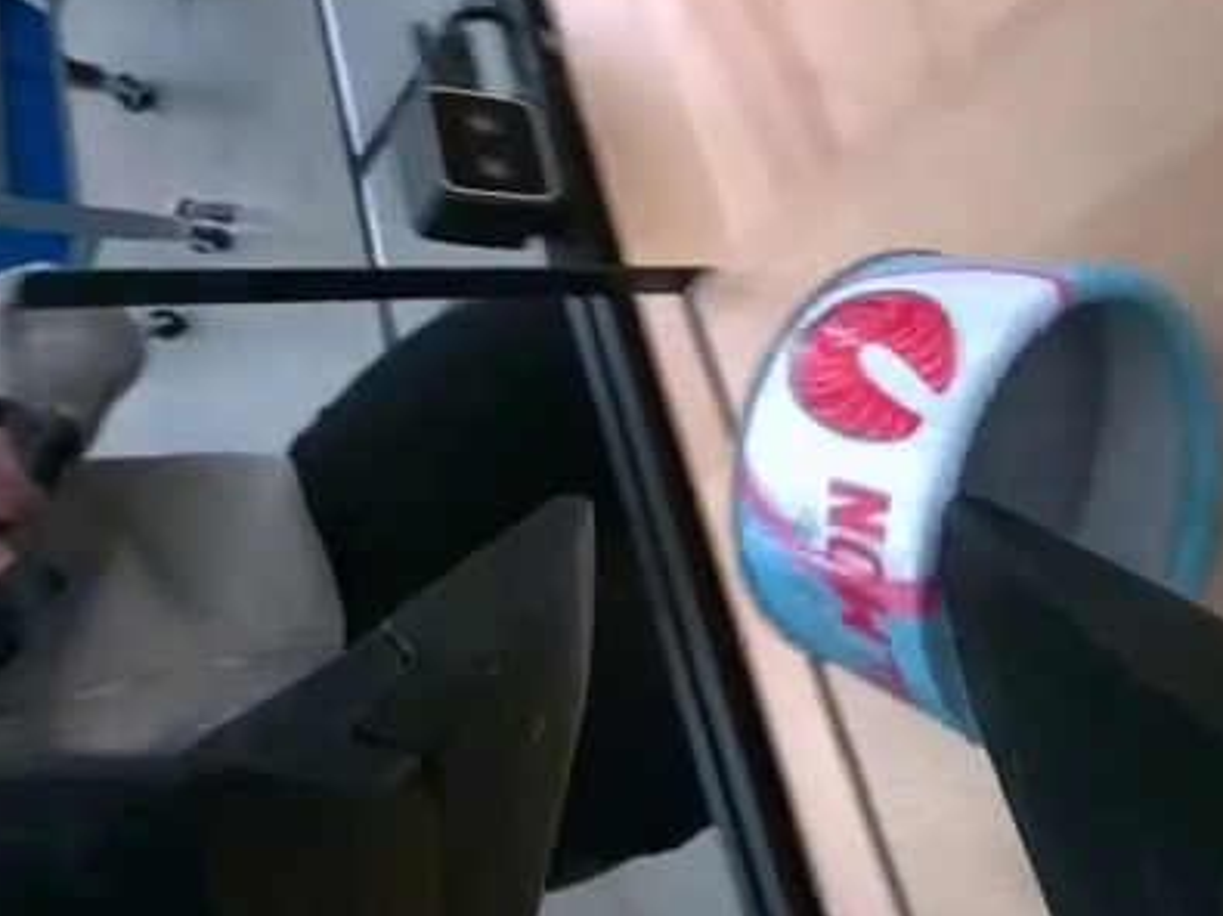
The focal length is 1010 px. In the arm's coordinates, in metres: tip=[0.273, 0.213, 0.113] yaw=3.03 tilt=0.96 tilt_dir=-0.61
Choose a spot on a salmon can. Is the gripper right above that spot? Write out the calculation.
Salmon can: at (1060, 360)
Spot straight below the gripper: (858, 523)
Gap right in the picture ~ 0.000 m
Gap up in the picture ~ 0.020 m
Picture right, in the arm's axes = (cos(yaw), sin(yaw)) = (cos(3.03), sin(3.03)) = (-0.994, 0.111)
Picture up, in the arm's axes = (-sin(yaw), cos(yaw)) = (-0.111, -0.994)
Move = gap right * picture right + gap up * picture up = 0.000 * (-0.994, 0.111) + 0.020 * (-0.111, -0.994) = (-0.002, -0.020) m
Target = tip + move = (0.273, 0.213) + (-0.002, -0.020) = (0.271, 0.193) m
Distance to move = sqrt((-0.002)**2 + (-0.020)**2) = 0.02010 m
Lined up (within 0.02 m)? 0.02010 >= 0.02, so no
